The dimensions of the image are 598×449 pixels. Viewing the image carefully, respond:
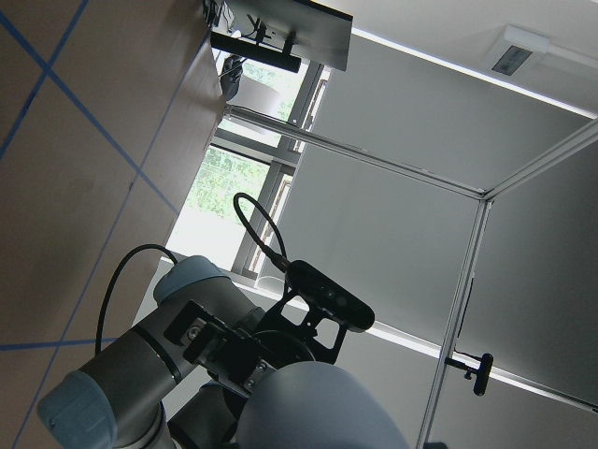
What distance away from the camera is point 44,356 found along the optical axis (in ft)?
2.706

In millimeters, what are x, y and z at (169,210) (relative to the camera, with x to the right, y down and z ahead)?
(-447, -37, 1210)

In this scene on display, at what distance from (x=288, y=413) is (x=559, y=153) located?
113.8 cm

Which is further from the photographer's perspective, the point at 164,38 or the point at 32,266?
the point at 164,38

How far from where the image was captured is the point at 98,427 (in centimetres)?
40.2

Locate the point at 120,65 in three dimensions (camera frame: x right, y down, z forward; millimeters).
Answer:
(-367, -267, 765)

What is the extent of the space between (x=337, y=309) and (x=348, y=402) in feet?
0.456

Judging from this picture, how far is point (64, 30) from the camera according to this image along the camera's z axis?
0.611 meters

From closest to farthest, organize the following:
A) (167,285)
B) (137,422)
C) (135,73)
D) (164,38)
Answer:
(137,422) < (167,285) < (135,73) < (164,38)

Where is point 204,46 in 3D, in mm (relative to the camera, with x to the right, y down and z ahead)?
(-323, -429, 1097)

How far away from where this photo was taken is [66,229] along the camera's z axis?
772 millimetres

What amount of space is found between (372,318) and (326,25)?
2.883ft

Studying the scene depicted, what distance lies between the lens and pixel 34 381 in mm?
815

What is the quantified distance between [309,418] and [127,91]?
0.755 m

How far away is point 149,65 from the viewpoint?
0.862 m

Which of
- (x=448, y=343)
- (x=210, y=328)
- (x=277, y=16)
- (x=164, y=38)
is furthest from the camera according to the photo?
(x=448, y=343)

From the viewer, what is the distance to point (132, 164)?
3.031 ft

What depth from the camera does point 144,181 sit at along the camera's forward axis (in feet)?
3.288

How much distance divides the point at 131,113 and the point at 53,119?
0.708ft

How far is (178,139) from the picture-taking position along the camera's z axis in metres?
1.114

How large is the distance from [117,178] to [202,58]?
0.393 meters

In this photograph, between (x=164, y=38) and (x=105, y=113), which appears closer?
(x=105, y=113)

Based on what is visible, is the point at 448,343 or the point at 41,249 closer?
the point at 41,249
